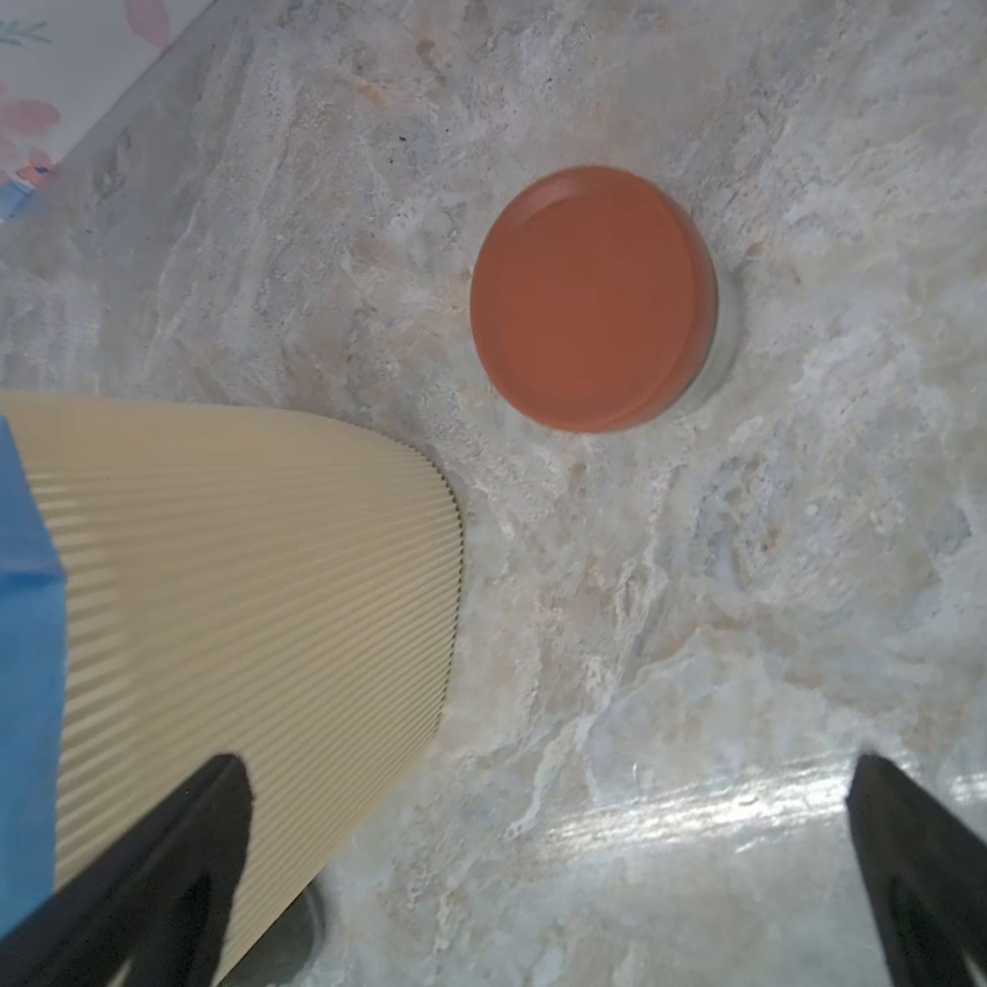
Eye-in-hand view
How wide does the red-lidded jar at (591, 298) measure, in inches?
3.3 inches.

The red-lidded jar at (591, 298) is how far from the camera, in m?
0.208 metres.

